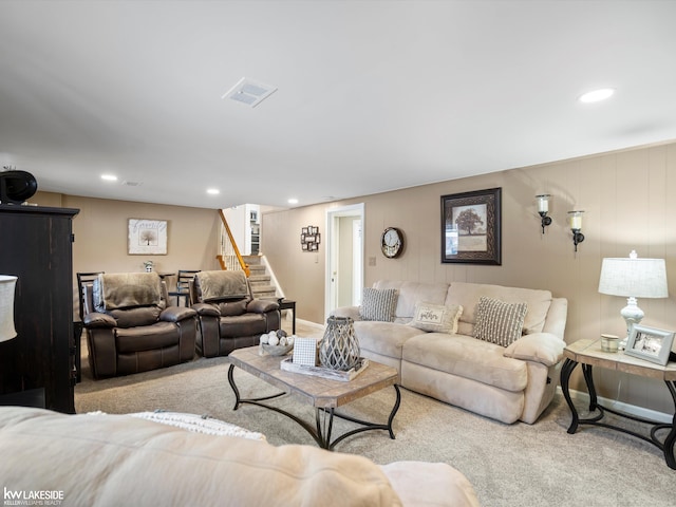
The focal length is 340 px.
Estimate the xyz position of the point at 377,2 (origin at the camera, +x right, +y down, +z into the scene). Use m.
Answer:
(0.15, -0.93, 1.28)

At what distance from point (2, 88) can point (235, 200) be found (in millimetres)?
4178

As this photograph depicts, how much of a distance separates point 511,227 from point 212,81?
3200mm

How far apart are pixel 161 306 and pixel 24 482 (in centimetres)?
431

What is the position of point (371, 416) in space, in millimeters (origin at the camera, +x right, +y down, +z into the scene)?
(267, 1309, 2762)

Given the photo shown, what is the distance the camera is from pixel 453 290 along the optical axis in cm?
386

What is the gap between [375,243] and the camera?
5.23m

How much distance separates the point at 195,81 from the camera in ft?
6.17

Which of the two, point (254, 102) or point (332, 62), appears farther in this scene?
point (254, 102)

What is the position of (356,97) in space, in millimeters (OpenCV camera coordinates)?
(111, -936, 2068)

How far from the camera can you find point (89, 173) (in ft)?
13.5

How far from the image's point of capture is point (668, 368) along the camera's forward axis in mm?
2217

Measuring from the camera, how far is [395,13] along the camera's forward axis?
1.33 meters

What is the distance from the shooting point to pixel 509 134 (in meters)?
2.66

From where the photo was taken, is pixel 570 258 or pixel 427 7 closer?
pixel 427 7

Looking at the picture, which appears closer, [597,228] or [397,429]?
[397,429]

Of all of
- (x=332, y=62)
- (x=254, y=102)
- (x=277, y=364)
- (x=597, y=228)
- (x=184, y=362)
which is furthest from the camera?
(x=184, y=362)

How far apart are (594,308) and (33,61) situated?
14.3 feet

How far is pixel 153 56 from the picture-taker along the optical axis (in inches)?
64.6

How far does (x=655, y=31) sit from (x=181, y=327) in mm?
4508

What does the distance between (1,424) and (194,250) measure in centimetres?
703

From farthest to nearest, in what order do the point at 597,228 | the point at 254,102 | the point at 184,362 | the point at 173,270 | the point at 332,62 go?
the point at 173,270, the point at 184,362, the point at 597,228, the point at 254,102, the point at 332,62

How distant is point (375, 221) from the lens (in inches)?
205
